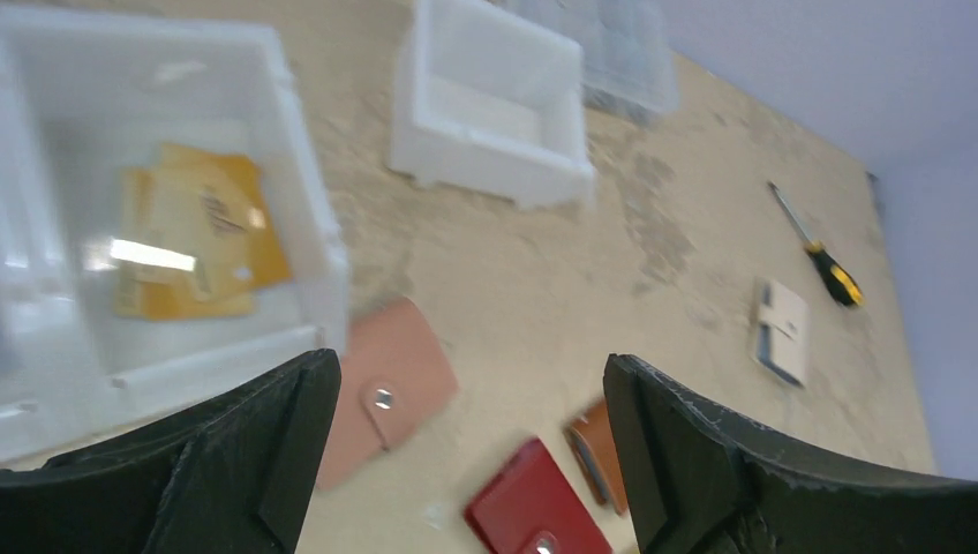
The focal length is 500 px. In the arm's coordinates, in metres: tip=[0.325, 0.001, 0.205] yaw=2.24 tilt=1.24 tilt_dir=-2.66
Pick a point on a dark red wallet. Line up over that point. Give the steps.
Dark red wallet: pixel (527, 516)
Spot straight below the gripper: (330, 413)
Offset right in the picture ~ 0.133 m
Offset up in the picture ~ -0.063 m
Picture right, in the arm's axes = (cos(yaw), sin(yaw)) = (cos(2.24), sin(2.24)) = (-0.620, 0.784)
Picture up, in the arm's axes = (-sin(yaw), cos(yaw)) = (-0.784, -0.620)
Move = offset right * picture right + offset up * picture up = 0.133 * (-0.620, 0.784) + (-0.063) * (-0.784, -0.620) = (-0.033, 0.143) m
New position = tip + move = (0.325, 0.001) + (-0.033, 0.143) = (0.292, 0.144) m
Distance to move = sqrt((-0.033)**2 + 0.143**2) = 0.147 m
Already lined up (within 0.02 m)? 0.147 >= 0.02, so no
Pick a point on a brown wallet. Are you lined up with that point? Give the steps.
Brown wallet: pixel (588, 429)
Spot straight below the gripper: (330, 413)
Offset right in the picture ~ 0.191 m
Offset up in the picture ~ -0.005 m
Picture right, in the arm's axes = (cos(yaw), sin(yaw)) = (cos(2.24), sin(2.24)) = (-0.620, 0.784)
Picture up, in the arm's axes = (-sin(yaw), cos(yaw)) = (-0.784, -0.620)
Move = offset right * picture right + offset up * picture up = 0.191 * (-0.620, 0.784) + (-0.005) * (-0.784, -0.620) = (-0.114, 0.153) m
New position = tip + move = (0.325, 0.001) + (-0.114, 0.153) = (0.211, 0.154) m
Distance to move = sqrt((-0.114)**2 + 0.153**2) = 0.191 m
Lined up (within 0.02 m)? 0.191 >= 0.02, so no
